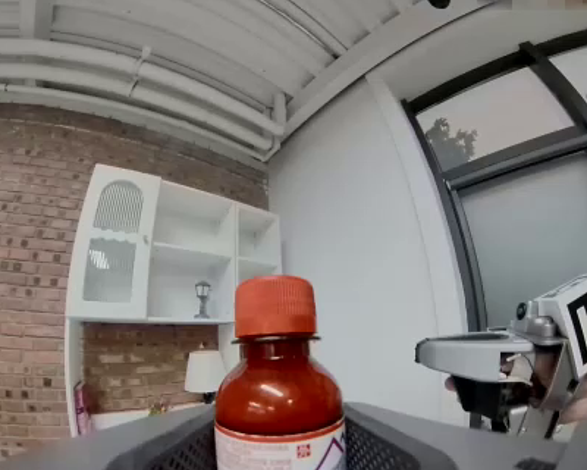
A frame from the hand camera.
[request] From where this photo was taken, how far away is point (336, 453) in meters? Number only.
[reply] 0.06
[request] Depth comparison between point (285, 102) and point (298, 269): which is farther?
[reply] point (285, 102)
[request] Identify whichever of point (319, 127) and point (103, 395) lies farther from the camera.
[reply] point (319, 127)
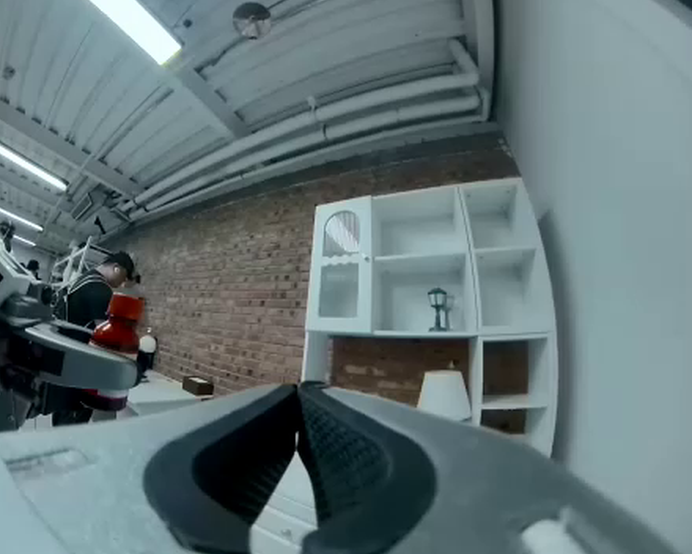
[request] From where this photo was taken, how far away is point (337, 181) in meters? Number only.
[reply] 1.68
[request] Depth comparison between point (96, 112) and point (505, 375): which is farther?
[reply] point (96, 112)
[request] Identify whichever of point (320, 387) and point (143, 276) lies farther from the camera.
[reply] point (143, 276)
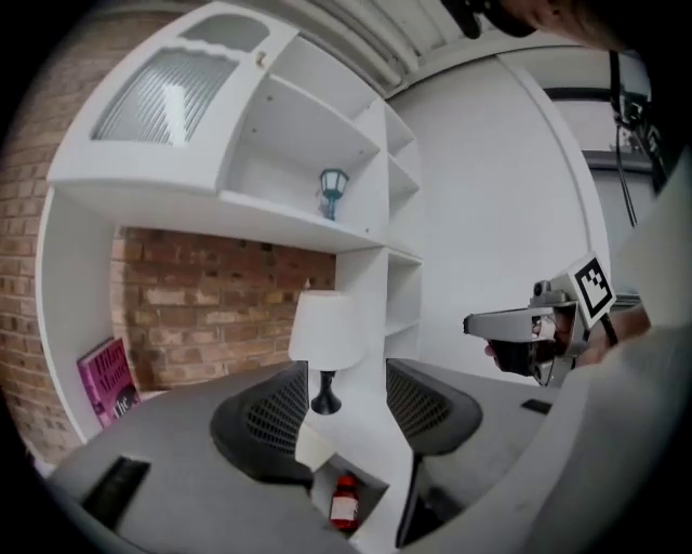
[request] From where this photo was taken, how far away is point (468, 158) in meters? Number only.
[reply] 0.64
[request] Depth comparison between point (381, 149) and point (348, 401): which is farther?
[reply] point (348, 401)
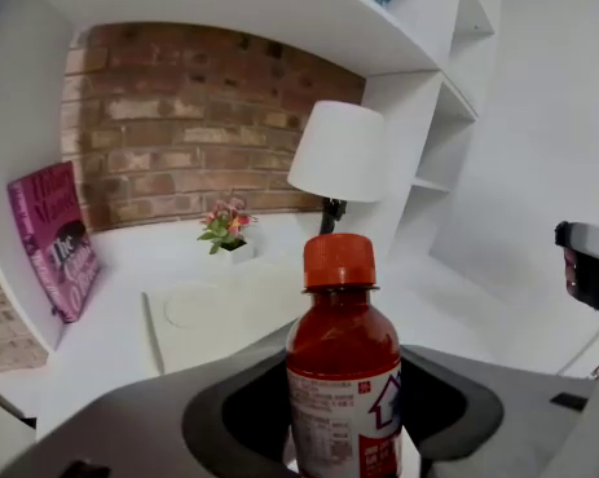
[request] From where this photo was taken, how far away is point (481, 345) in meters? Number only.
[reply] 0.25
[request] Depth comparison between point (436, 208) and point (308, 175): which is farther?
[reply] point (436, 208)
